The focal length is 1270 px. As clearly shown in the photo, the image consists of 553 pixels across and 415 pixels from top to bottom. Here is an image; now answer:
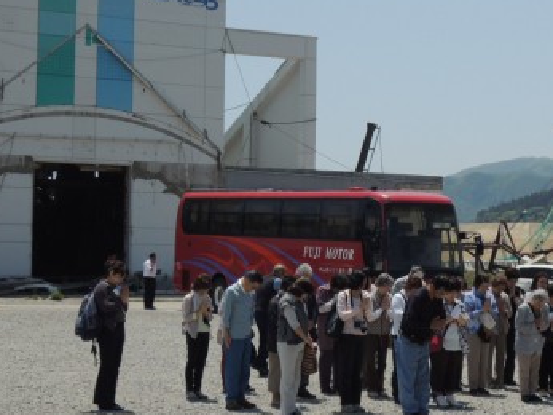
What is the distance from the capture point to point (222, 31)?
44711 millimetres

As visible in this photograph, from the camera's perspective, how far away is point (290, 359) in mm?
14294

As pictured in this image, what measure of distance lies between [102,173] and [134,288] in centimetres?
476

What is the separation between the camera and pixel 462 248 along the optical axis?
1218 inches

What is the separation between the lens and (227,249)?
34.2 meters

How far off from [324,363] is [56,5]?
2794 cm

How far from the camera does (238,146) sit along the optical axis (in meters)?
50.5

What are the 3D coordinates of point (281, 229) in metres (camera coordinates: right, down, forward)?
(0.12, 0.54, 31.69)

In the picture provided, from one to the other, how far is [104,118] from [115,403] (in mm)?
28473

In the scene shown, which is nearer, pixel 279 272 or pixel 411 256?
pixel 279 272

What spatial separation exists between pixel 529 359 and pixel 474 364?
939mm

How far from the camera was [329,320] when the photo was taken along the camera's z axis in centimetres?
1549

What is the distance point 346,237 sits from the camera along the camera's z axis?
2912cm

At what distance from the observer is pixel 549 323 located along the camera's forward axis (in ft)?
53.1

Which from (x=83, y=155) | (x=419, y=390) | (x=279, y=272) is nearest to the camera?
(x=419, y=390)

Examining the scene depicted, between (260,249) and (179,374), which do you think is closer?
(179,374)

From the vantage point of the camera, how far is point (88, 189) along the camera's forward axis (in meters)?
47.1

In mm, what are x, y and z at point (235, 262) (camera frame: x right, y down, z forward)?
(-1089, 1450, 33622)

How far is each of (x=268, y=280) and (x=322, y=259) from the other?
13116 mm

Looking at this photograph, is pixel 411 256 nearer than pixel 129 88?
Yes

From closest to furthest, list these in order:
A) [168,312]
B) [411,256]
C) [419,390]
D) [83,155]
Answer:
[419,390] < [411,256] < [168,312] < [83,155]

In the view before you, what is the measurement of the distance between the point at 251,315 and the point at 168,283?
28.8m

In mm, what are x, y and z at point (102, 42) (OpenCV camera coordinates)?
(-5782, -5501, 42495)
